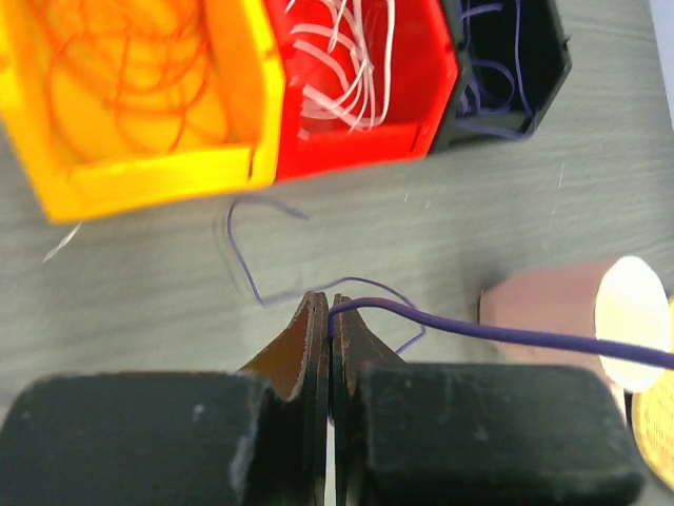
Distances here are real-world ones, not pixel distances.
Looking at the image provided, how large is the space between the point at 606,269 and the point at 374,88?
0.205 meters

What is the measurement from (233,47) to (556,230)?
33.8 centimetres

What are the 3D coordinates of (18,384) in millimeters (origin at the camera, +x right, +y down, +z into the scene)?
(-166, 67, 213)

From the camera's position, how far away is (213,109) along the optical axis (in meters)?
0.268

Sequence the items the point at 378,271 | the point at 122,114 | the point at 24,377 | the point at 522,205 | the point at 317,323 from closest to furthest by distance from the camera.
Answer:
the point at 317,323 → the point at 24,377 → the point at 122,114 → the point at 378,271 → the point at 522,205

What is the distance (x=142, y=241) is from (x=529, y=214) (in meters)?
0.334

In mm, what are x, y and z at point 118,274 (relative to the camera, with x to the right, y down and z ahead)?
(-127, 11, 238)

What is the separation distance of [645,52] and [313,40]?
1.520ft

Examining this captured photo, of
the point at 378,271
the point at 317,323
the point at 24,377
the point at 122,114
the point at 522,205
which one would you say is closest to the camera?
the point at 317,323

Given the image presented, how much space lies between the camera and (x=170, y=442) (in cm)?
3.0

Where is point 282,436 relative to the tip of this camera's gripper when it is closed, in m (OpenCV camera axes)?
(-0.003, 0.003, -0.101)

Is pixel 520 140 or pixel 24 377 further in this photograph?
pixel 520 140

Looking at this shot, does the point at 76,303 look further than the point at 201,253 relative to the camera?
No

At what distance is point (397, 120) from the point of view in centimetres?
30.7

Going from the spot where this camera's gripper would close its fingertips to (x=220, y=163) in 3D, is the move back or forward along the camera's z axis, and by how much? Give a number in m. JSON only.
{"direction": "forward", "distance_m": 0.078}

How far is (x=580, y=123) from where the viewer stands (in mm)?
441

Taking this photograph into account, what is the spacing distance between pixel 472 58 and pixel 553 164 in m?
0.140

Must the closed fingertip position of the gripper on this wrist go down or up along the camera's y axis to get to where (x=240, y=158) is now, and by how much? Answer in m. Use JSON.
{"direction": "up", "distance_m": 0.073}

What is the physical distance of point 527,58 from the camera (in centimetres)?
33.5

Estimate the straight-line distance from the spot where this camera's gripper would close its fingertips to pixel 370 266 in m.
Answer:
0.164

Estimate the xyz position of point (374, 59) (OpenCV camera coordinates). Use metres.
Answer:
(0.028, -0.148, 0.312)

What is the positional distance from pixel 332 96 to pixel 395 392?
0.994ft

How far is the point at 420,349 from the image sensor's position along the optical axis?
323mm

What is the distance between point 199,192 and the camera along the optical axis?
232mm

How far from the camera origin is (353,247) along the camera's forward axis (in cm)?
30.6

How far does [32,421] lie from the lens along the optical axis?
0.031 meters

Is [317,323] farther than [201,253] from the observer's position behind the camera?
No
